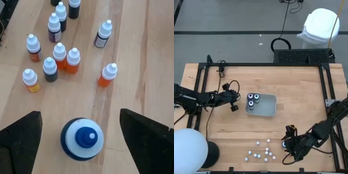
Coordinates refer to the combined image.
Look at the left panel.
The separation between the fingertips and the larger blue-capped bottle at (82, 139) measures 16 millimetres.
